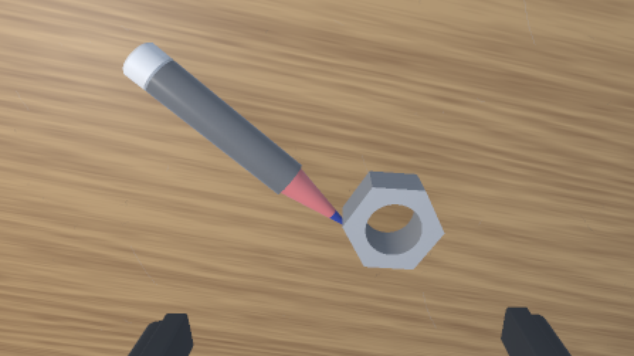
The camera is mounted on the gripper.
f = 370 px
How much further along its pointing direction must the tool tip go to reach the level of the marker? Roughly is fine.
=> Close to 6 centimetres.
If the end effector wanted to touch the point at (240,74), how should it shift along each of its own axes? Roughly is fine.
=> The point at (240,74) is 4 centimetres to the left, 6 centimetres up and 8 centimetres forward.
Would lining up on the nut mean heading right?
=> yes
